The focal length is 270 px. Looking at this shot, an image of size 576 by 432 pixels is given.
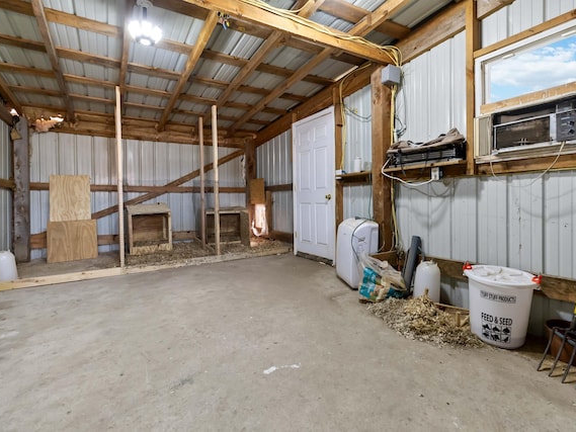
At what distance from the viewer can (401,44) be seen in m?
3.02

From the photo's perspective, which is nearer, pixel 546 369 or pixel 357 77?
pixel 546 369

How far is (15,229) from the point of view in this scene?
448 centimetres

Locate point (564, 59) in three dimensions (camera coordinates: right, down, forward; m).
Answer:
(1.91, -1.08, 1.83)

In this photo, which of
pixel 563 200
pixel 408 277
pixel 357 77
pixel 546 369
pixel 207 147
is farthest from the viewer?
pixel 207 147

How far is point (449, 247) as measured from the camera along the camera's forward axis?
2.56m

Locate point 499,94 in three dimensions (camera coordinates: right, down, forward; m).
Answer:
(1.71, -0.98, 2.16)

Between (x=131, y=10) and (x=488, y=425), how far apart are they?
3.81 meters

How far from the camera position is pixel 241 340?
6.35 feet

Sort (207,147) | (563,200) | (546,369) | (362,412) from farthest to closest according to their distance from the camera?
1. (207,147)
2. (563,200)
3. (546,369)
4. (362,412)

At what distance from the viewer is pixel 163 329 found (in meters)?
2.12

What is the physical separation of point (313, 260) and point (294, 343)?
2.64m

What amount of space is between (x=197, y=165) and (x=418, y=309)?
18.2 ft

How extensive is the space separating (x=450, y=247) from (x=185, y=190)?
210 inches

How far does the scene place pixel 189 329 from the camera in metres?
2.11

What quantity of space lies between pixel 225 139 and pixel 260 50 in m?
3.65

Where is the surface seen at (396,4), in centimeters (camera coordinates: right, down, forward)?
(96, -187, 238)

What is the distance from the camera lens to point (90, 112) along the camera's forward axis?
510cm

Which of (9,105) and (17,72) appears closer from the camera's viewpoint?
(17,72)

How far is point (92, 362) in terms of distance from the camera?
1696 mm

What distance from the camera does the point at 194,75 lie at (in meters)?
3.86

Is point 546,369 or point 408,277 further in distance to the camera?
point 408,277

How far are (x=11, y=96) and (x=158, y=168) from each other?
2364 mm
